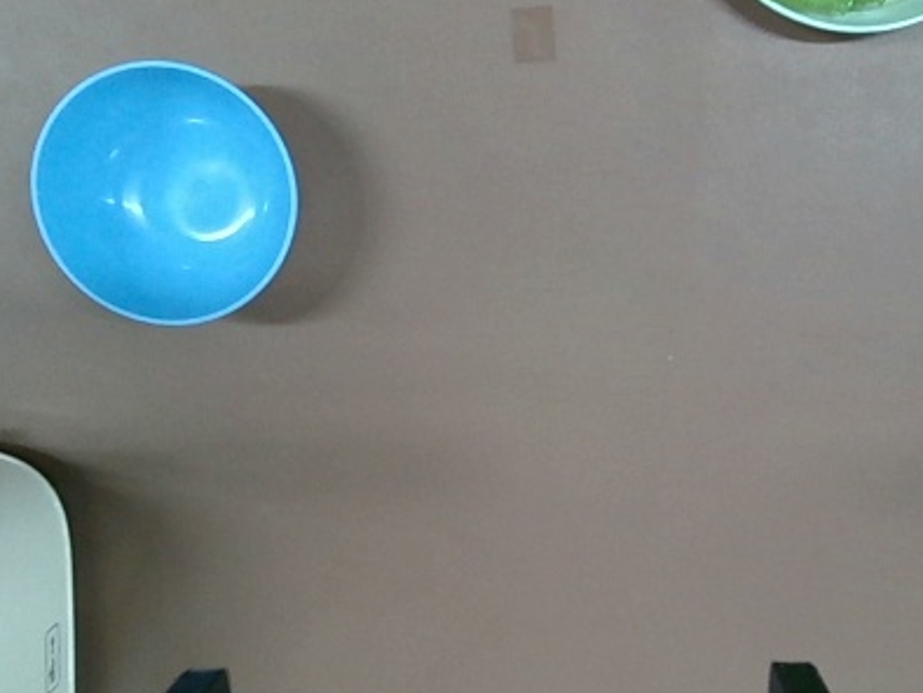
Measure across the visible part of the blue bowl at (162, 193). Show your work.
Actual span ~ 13.4 cm
Edges: (165, 62), (165, 324)
Apparent span = 324 - 62 = 262 px
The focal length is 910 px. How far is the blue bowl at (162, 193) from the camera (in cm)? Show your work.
Distance from the camera = focal length * actual span / apparent span = 910 * 13.4 / 262 = 46.5 cm
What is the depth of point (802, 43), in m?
0.51
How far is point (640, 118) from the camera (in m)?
0.51
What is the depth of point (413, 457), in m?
0.55
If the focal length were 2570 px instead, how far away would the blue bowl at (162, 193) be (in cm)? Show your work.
Distance from the camera = focal length * actual span / apparent span = 2570 * 13.4 / 262 = 131.4 cm
